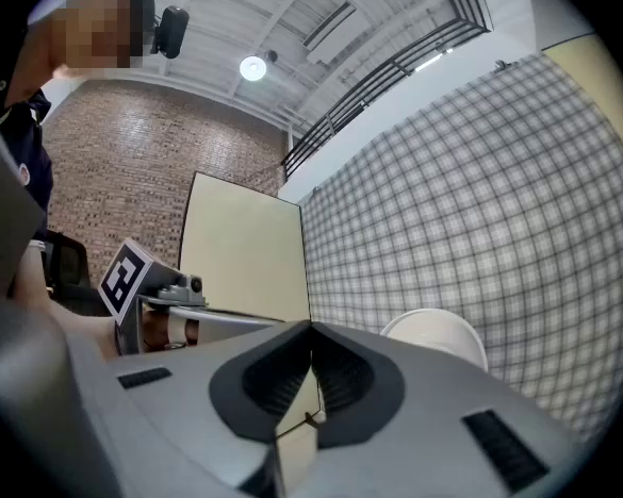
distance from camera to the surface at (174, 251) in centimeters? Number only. 182
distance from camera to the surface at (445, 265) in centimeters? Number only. 49
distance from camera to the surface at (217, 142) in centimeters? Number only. 263
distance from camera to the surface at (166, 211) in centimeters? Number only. 184
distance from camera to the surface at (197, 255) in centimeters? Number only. 76
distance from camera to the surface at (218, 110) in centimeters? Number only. 281
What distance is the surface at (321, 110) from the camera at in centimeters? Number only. 338
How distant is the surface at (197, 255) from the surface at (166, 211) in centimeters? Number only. 196
